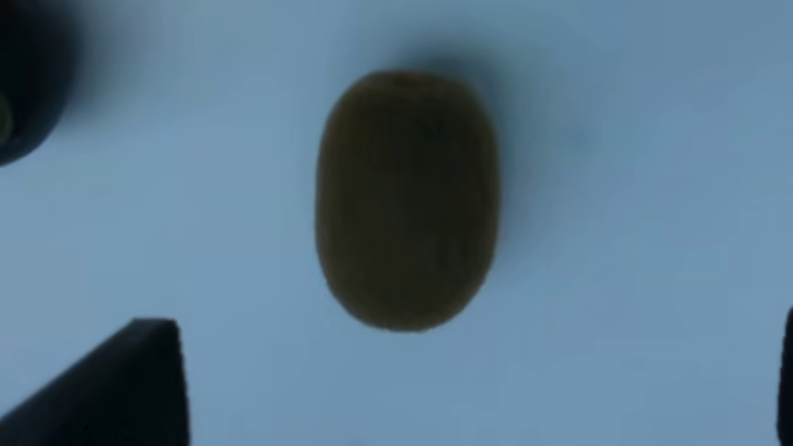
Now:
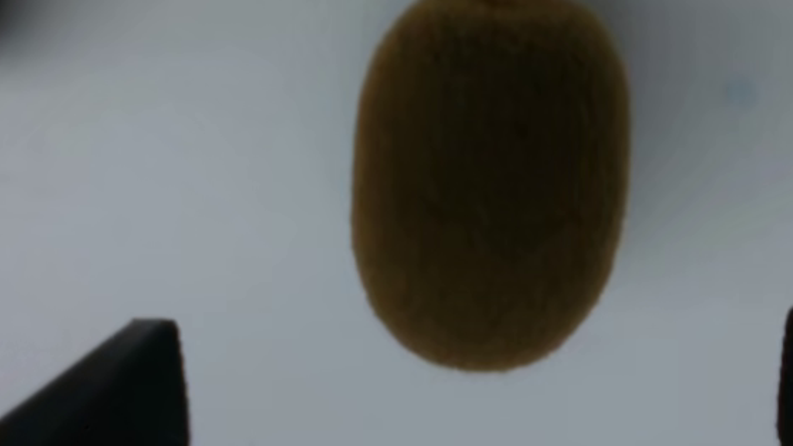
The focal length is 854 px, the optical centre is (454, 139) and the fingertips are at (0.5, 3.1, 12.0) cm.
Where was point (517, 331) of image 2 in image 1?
[426, 300]
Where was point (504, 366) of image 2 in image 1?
[419, 326]
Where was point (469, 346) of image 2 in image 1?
[393, 312]
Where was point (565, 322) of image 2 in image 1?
[461, 295]
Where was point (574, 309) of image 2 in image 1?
[466, 286]
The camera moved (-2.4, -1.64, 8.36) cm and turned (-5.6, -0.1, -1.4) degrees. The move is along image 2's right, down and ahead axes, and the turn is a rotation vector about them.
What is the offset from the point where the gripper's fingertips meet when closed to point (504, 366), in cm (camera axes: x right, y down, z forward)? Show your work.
In image 1: (419, 326)
Lens distortion: small
With the camera's turn undone = (419, 326) rotated by (5.6, 0.1, 1.4) degrees = (418, 239)
Disparity in y = 239 - 366 = -127 px
Pixels from centre = 239 - 139 = 100 px
Depth = (focal length * move down - pixels from centre * move ahead) / disparity = (854 * (-1.64) - 100 * 8.36) / (-127) = (-1400.56 - 836) / (-127) = -2236.56 / (-127) = 17.6 cm
Right of the camera = (x - centre x) * depth / focal length = (504 - 454) * 17.6 / 854 = 1.0 cm
Down from the camera = (y - centre y) * depth / focal length = (366 - 139) * 17.6 / 854 = 4.7 cm
From the fingertips = (right, down, depth) - fingertips = (1.0, 4.7, 17.6) - (0.5, 3.1, 12.0) = (0.5, 1.6, 5.6) cm
Is that point where the fingertips would close? no
